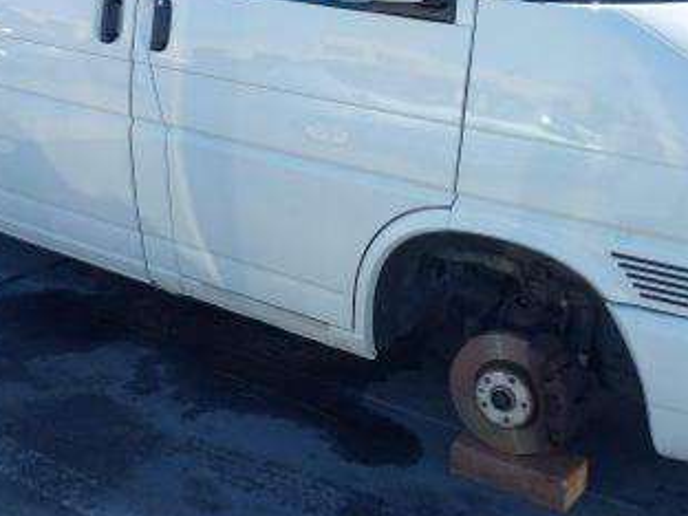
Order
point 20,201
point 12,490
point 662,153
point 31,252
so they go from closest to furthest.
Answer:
1. point 662,153
2. point 12,490
3. point 20,201
4. point 31,252

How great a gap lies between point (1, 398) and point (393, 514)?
1574mm

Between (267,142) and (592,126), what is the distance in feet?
3.67

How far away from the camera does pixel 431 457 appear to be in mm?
3667

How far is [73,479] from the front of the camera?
3489 millimetres

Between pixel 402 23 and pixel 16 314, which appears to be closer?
pixel 402 23

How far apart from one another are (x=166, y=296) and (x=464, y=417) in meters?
1.91

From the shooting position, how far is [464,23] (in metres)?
2.96

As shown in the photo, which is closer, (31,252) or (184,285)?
(184,285)

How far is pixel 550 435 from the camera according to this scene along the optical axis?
339cm

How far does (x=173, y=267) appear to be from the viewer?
3.96 m

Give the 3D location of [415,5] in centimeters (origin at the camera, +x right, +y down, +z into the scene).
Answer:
(21, -72, 302)

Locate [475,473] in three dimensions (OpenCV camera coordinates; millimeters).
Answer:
(425, 692, 3497)

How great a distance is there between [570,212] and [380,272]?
716 mm

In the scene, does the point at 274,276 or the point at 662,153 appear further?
the point at 274,276

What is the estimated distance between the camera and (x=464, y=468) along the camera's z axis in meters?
3.52

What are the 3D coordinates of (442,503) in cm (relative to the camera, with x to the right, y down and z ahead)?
(31, 77, 340)

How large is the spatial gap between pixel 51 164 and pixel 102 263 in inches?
17.1

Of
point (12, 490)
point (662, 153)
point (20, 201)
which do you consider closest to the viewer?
point (662, 153)

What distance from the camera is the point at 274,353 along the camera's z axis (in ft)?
14.4

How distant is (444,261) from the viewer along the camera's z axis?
3.52 metres

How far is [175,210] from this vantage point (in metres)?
3.82

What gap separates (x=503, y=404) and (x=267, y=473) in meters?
0.81
